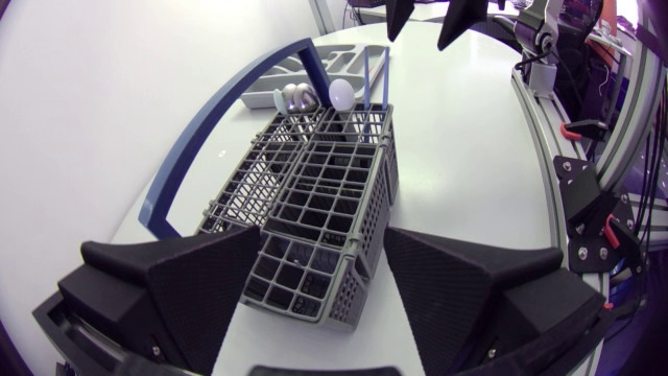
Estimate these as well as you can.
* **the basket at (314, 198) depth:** 188 mm
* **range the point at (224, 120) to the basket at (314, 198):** 542 mm
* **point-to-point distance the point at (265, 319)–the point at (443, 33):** 361 mm
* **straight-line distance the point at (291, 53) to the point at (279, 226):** 142 mm
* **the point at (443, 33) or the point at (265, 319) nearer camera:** the point at (443, 33)
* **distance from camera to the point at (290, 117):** 273 mm
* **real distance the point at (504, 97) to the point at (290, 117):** 417 mm
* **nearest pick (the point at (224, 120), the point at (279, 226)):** the point at (279, 226)
